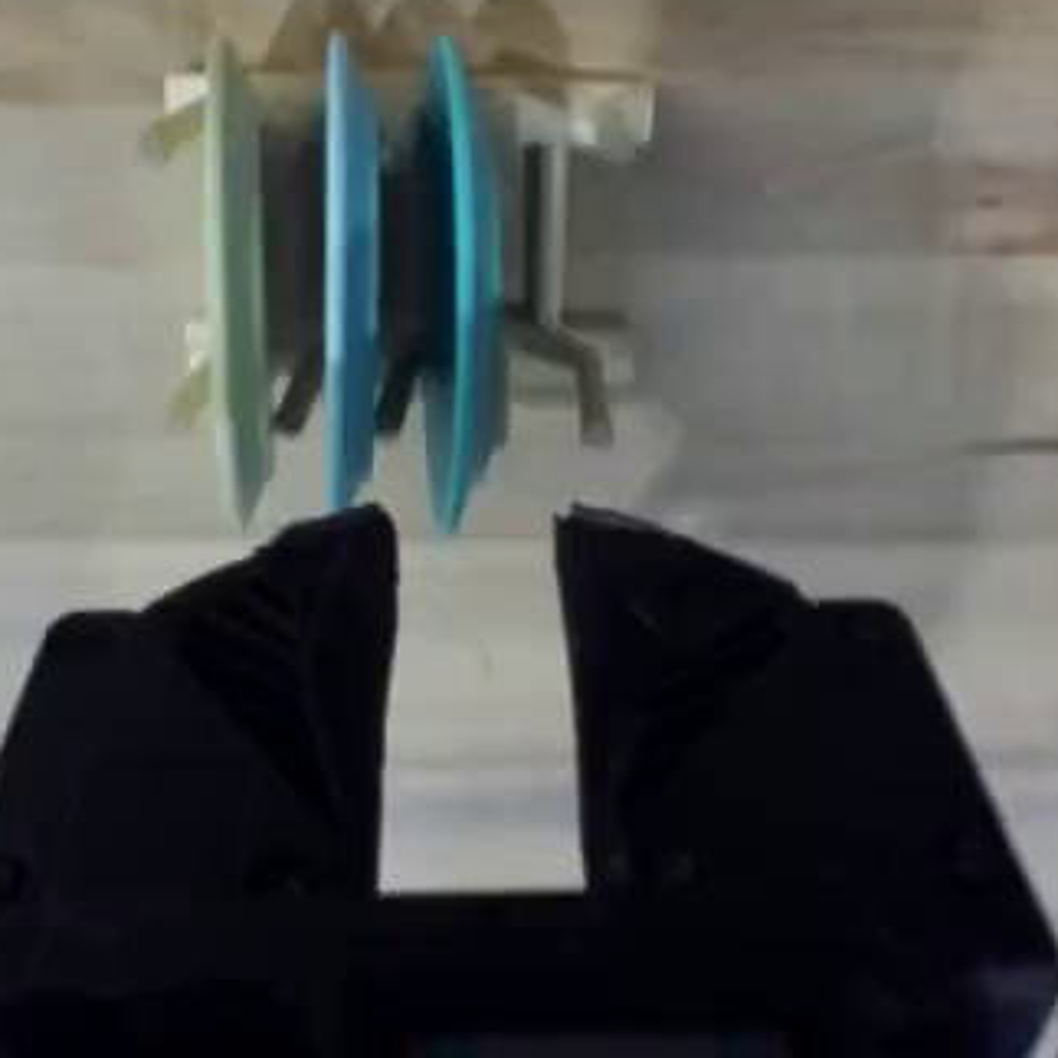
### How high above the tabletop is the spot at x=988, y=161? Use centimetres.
Its height is 0.0 cm.

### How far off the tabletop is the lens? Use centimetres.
The camera is at 33.3 cm.

